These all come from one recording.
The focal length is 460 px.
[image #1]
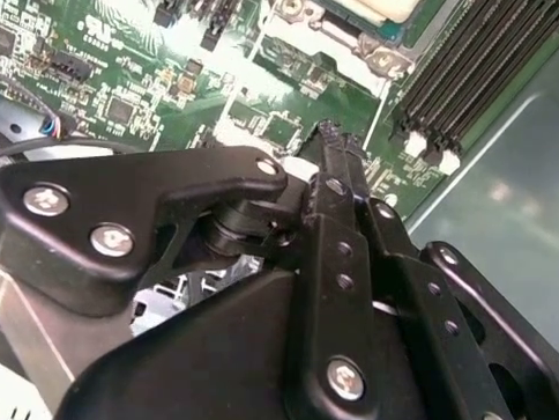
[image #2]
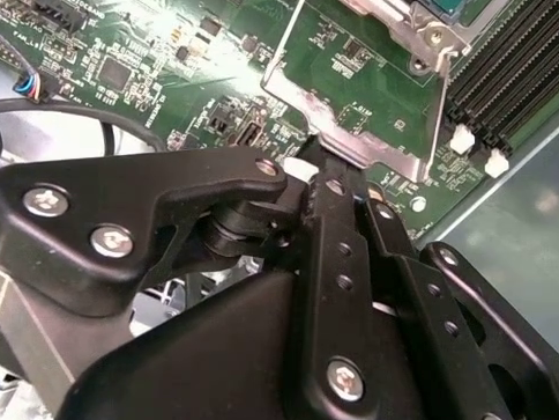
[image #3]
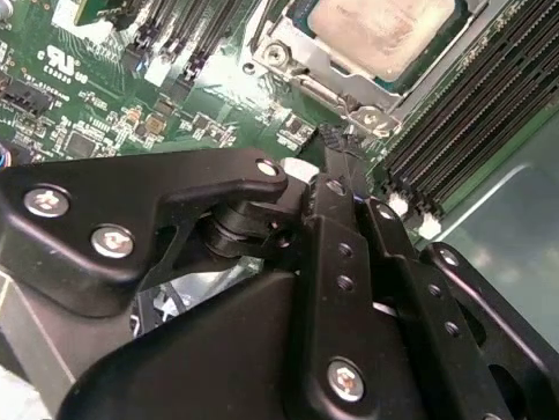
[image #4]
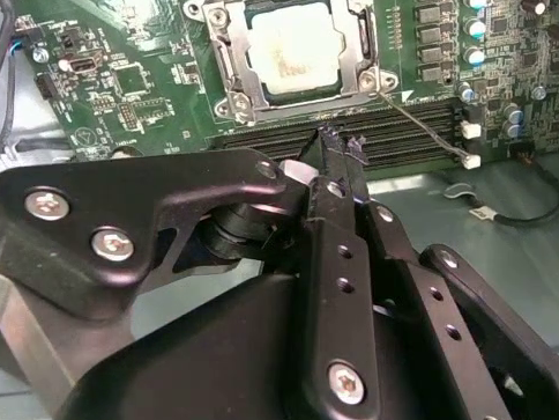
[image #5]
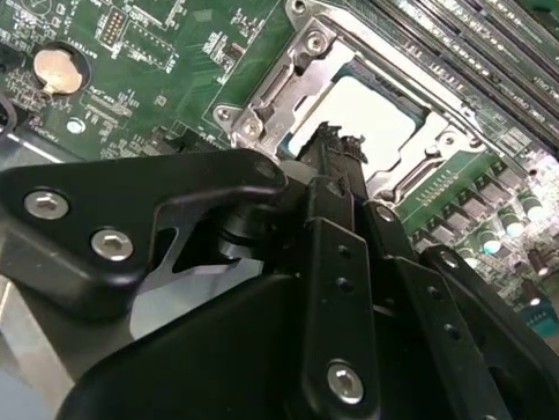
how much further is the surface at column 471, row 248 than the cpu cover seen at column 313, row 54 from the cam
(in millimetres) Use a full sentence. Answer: The extra depth of the surface at column 471, row 248 over the cpu cover seen at column 313, row 54 is 56 millimetres.
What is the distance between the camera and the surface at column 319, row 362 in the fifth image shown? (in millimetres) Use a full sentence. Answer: The z-distance from the camera to the surface at column 319, row 362 in the fifth image shown is 65 millimetres.
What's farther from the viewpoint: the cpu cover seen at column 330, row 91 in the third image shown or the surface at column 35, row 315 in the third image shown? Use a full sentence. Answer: Of the cpu cover seen at column 330, row 91 in the third image shown and the surface at column 35, row 315 in the third image shown, the more remote from the camera is the cpu cover seen at column 330, row 91 in the third image shown.
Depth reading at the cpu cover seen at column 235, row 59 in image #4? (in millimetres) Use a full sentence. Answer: The depth at the cpu cover seen at column 235, row 59 in image #4 is 234 millimetres.
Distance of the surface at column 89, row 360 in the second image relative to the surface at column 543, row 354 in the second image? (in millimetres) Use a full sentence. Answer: Measured point to point, the surface at column 543, row 354 in the second image and the surface at column 89, row 360 in the second image are 89 millimetres apart.
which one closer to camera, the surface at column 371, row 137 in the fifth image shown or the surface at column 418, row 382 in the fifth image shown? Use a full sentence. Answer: Of the surface at column 371, row 137 in the fifth image shown and the surface at column 418, row 382 in the fifth image shown, nearest the camera position is the surface at column 418, row 382 in the fifth image shown.
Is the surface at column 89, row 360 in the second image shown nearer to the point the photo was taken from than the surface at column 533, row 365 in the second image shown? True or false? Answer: true
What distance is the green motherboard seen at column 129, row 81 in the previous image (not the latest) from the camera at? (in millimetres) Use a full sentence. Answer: The green motherboard seen at column 129, row 81 in the previous image (not the latest) appears at a camera distance of 251 millimetres.
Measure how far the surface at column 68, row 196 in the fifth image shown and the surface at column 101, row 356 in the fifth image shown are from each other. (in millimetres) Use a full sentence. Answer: The Euclidean distance from the surface at column 68, row 196 in the fifth image shown to the surface at column 101, row 356 in the fifth image shown measures 26 millimetres.
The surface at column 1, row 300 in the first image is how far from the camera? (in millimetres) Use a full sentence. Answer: The z-distance from the camera to the surface at column 1, row 300 in the first image is 71 millimetres.
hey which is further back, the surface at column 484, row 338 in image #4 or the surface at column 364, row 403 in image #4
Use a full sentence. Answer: Of the surface at column 484, row 338 in image #4 and the surface at column 364, row 403 in image #4, the camera is farther from the surface at column 484, row 338 in image #4.
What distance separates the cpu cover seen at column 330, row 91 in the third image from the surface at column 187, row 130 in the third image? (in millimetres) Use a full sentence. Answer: distance from the cpu cover seen at column 330, row 91 in the third image to the surface at column 187, row 130 in the third image is roughly 65 millimetres
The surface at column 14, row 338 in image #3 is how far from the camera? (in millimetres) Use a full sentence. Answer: Measured from the camera, the surface at column 14, row 338 in image #3 is 70 millimetres away.
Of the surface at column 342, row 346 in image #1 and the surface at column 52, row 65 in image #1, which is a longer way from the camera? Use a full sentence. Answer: Measured from the camera, the farther of the surface at column 342, row 346 in image #1 and the surface at column 52, row 65 in image #1 is the surface at column 52, row 65 in image #1.
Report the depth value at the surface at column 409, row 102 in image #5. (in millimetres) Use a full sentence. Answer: The distance from the camera to the surface at column 409, row 102 in image #5 is 182 millimetres.
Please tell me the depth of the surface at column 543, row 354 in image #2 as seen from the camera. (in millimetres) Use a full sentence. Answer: The depth at the surface at column 543, row 354 in image #2 is 97 millimetres.
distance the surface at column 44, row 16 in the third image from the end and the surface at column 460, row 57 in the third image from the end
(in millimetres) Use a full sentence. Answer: The estimated distance from the surface at column 460, row 57 in the third image from the end to the surface at column 44, row 16 in the third image from the end is 162 millimetres.
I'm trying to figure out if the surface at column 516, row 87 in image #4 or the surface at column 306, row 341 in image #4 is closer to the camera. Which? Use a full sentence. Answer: Weighing the surface at column 516, row 87 in image #4 against the surface at column 306, row 341 in image #4 for camera distance, the nearer is the surface at column 306, row 341 in image #4.
